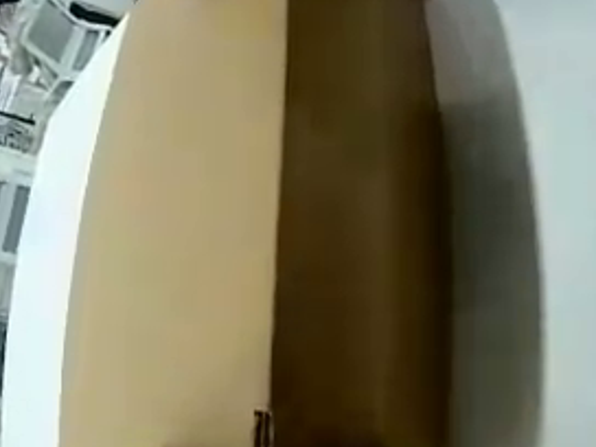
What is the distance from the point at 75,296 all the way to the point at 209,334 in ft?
0.369

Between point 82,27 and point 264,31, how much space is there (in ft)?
10.005

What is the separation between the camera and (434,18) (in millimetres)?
200

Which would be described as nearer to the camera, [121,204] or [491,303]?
[491,303]

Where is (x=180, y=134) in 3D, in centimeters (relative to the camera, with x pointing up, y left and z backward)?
(3.0, 3.8, -14.8)

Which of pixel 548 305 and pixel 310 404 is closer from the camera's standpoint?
pixel 310 404

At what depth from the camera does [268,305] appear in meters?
0.099

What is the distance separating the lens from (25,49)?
7.338 feet

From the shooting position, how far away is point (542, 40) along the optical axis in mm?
156

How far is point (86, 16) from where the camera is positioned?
117.15 inches

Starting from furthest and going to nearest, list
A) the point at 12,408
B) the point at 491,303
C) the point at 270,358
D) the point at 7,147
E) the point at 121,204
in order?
the point at 7,147, the point at 12,408, the point at 121,204, the point at 491,303, the point at 270,358

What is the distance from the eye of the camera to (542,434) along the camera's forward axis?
0.124 meters

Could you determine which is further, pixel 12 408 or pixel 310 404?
pixel 12 408

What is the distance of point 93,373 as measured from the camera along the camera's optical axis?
161 mm

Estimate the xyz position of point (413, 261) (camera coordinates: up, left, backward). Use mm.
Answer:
(-12, -36, -142)

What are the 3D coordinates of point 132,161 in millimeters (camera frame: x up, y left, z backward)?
(26, 65, -175)

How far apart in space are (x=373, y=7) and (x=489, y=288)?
4.30 inches

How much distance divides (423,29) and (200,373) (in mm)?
176

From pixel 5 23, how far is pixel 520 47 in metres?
3.147

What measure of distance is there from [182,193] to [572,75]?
0.478 ft

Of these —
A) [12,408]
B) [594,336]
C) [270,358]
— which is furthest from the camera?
[12,408]

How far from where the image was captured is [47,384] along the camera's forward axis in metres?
0.514

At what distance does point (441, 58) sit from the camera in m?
0.192
